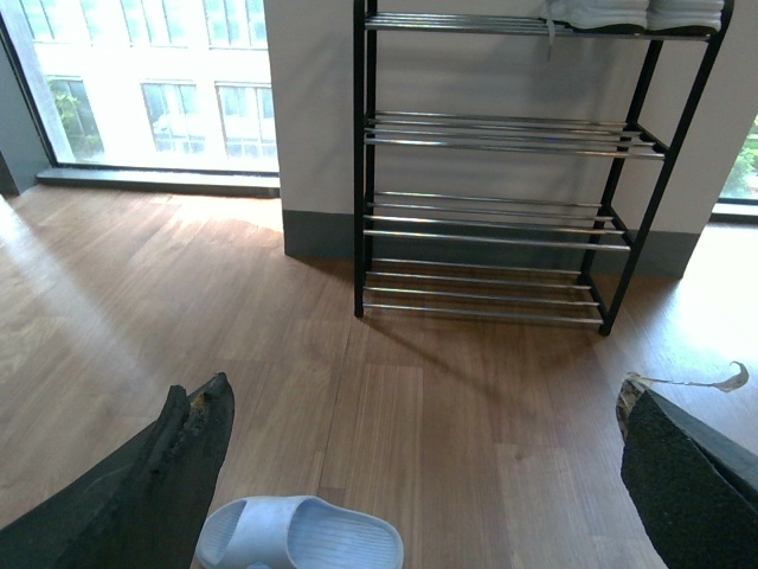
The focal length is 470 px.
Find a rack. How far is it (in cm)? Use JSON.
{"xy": [417, 281], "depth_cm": 109.4}
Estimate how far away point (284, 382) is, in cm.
79.3
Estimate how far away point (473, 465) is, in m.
0.67
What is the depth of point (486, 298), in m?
1.02
